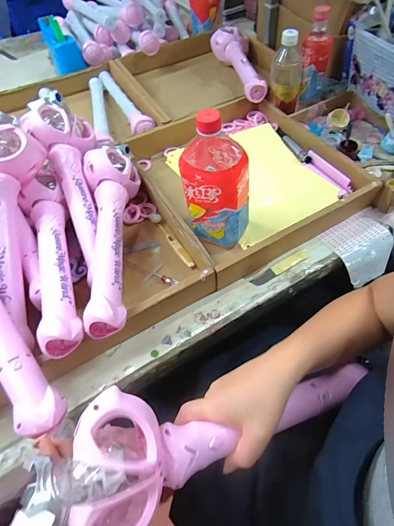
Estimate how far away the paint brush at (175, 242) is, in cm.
54.8
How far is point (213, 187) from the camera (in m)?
0.429
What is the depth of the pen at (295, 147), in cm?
68.1
